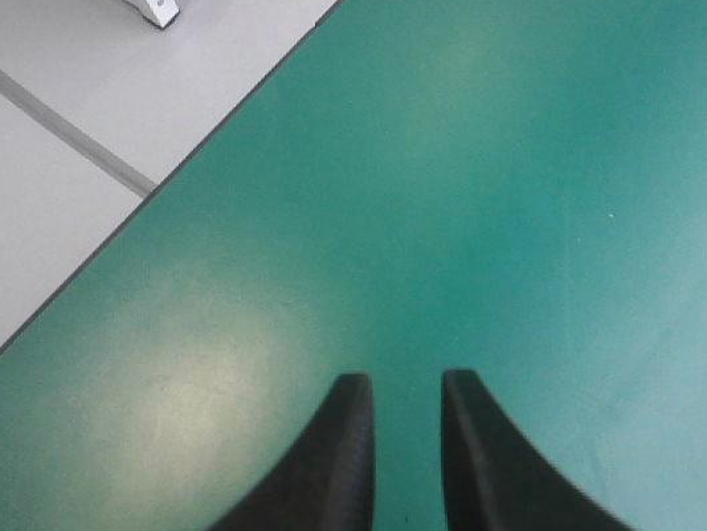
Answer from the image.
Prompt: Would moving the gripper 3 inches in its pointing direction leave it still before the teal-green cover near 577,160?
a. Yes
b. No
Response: a. Yes

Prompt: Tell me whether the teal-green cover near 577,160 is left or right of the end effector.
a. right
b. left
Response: a. right

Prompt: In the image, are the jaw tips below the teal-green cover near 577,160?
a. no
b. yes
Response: b. yes

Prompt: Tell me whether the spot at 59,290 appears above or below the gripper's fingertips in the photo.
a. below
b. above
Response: b. above

